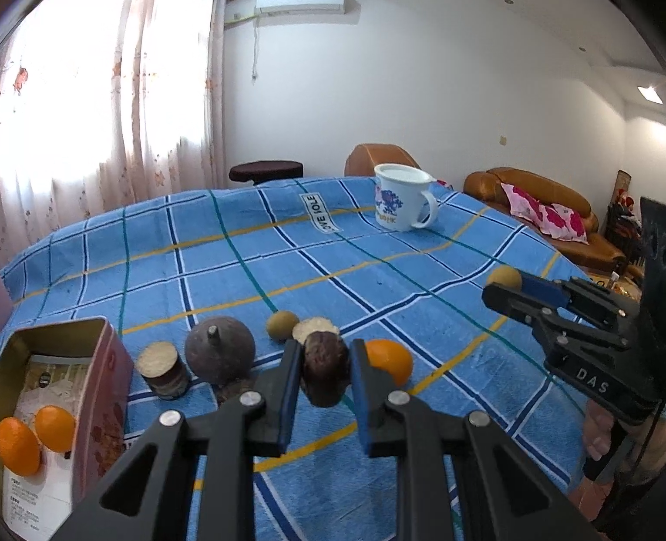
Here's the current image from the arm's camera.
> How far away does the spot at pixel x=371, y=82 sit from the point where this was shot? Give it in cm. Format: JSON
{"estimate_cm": 197.8}
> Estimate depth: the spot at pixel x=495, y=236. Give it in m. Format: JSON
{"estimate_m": 0.364}
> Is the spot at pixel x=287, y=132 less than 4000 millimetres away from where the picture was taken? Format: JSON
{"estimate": true}
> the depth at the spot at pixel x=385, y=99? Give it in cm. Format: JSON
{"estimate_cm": 206.3}
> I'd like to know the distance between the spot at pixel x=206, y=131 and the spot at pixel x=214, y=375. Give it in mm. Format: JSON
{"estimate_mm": 2249}
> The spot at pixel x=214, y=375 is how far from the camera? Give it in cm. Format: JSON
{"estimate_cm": 14.8}
